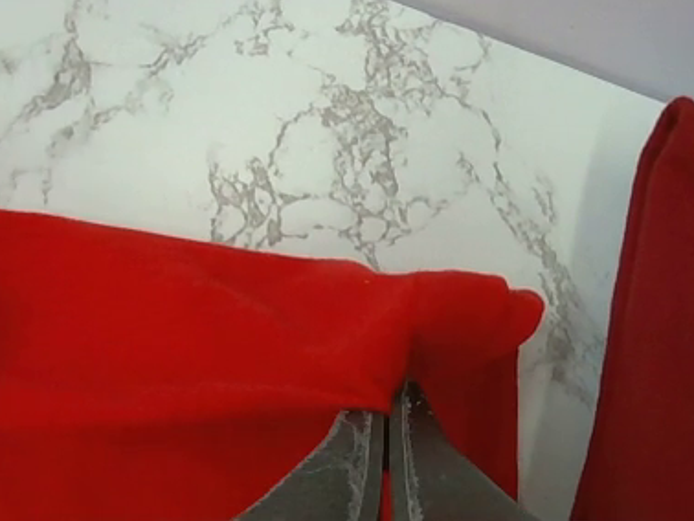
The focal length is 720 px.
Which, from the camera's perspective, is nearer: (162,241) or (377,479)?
(377,479)

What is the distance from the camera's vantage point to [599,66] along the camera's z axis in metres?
0.267

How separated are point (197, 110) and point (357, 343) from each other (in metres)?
0.117

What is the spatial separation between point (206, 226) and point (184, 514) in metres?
0.088

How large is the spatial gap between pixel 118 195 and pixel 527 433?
146mm

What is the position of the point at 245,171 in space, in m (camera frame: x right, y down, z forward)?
(-0.033, -0.029, 0.240)

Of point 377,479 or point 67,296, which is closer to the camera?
point 377,479

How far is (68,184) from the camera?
0.234 meters

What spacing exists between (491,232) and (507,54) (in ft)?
0.258

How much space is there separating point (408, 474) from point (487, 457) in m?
0.107

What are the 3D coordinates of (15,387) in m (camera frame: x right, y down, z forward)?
(-0.090, 0.035, 0.201)

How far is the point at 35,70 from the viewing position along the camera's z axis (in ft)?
0.832

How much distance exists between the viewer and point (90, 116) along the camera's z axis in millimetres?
246

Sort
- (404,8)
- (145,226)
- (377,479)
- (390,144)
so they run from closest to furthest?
(377,479) → (145,226) → (390,144) → (404,8)

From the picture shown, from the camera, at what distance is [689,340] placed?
16.1 cm

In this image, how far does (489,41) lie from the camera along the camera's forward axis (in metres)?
0.274

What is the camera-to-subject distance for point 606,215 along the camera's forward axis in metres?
0.241

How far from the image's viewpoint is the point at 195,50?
26.2 centimetres

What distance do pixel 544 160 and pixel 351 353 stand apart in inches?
4.63

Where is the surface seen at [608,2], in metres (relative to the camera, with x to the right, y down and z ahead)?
(0.090, -0.088, 0.245)

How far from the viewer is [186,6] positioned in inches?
10.68

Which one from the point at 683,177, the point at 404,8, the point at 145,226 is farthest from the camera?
the point at 404,8

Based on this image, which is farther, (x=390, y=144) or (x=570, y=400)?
(x=390, y=144)
